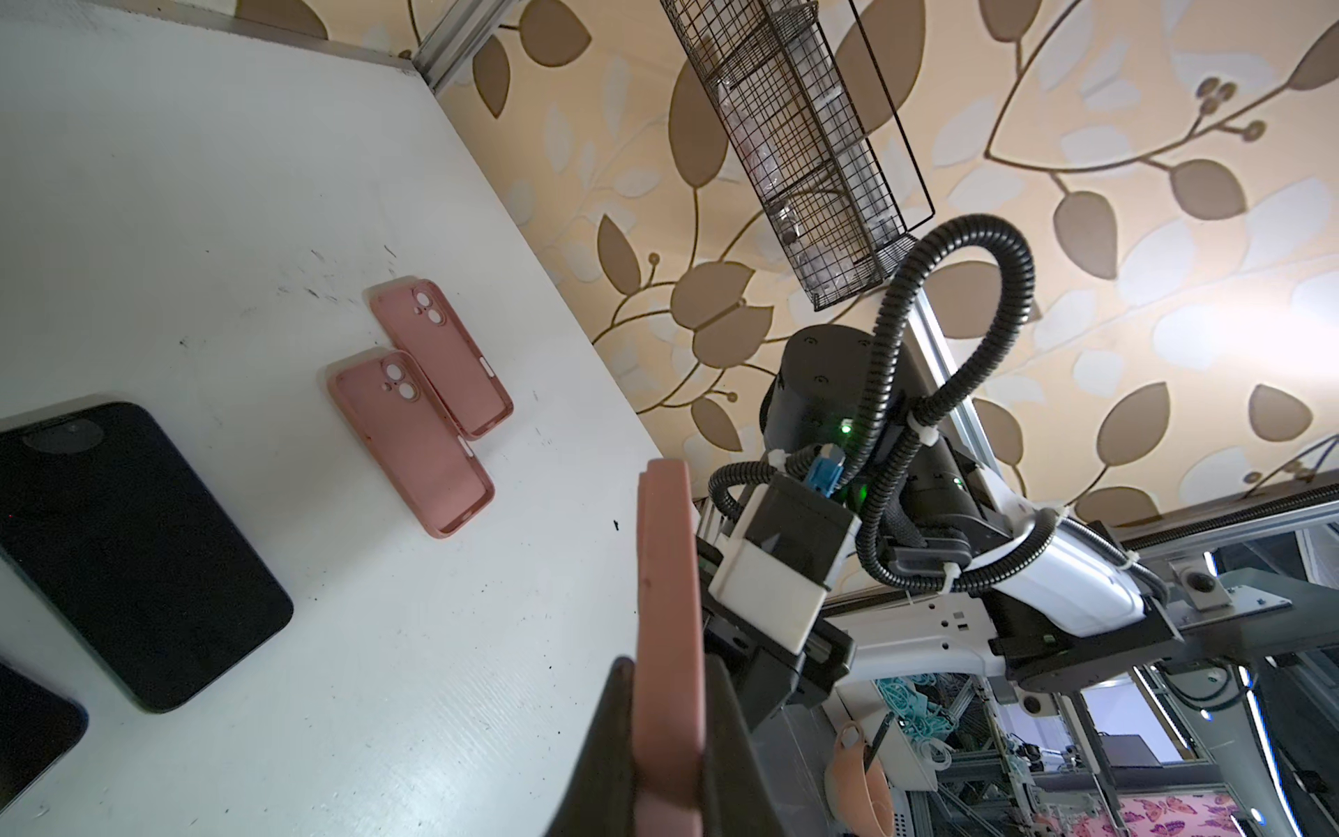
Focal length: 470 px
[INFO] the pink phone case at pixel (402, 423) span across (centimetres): 7.1
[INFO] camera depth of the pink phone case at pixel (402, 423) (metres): 0.394
